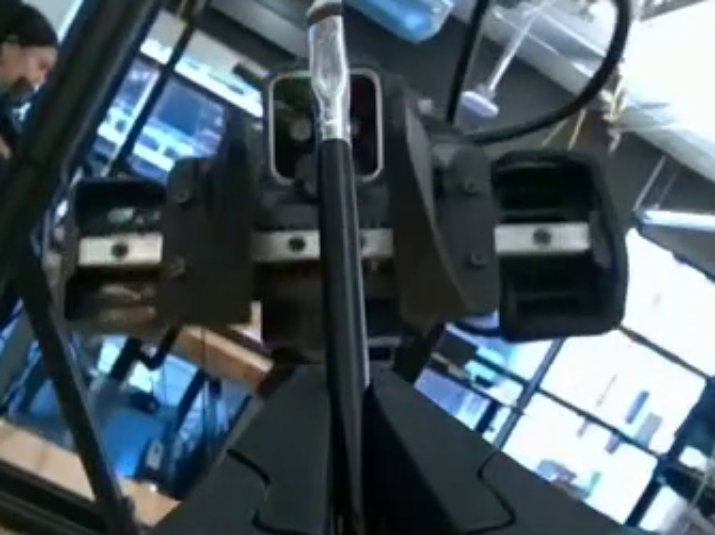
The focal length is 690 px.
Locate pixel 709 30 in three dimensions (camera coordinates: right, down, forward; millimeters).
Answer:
(1300, -880, 2705)

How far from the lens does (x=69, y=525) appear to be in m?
0.59

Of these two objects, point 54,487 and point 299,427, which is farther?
point 54,487

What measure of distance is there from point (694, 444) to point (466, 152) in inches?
166.21

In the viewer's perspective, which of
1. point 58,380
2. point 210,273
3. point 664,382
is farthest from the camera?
point 664,382

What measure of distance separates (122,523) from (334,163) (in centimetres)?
58.7

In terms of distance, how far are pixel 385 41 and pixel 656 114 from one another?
136.5cm

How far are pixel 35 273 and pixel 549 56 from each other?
9.364 feet

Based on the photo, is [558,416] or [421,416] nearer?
[421,416]

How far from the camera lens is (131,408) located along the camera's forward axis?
8.684 ft

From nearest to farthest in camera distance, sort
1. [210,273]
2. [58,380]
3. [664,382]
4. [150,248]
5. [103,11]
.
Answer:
[210,273] → [150,248] → [103,11] → [58,380] → [664,382]

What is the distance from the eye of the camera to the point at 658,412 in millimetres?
4497

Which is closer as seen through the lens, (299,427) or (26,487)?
(299,427)

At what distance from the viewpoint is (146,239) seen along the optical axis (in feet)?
0.77

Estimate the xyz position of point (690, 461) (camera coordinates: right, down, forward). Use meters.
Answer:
(1.806, 1.063, 3.928)

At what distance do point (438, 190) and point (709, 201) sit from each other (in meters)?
4.09

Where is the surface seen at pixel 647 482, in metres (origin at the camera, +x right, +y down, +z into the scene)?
(1.701, 1.274, 4.223)

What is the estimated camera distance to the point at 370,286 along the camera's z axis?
0.769ft

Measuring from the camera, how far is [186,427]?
261.6 centimetres

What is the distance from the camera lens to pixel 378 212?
0.791 ft

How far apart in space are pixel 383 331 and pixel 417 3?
285.6 centimetres

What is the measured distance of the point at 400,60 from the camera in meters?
3.12

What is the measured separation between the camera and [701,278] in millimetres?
4709
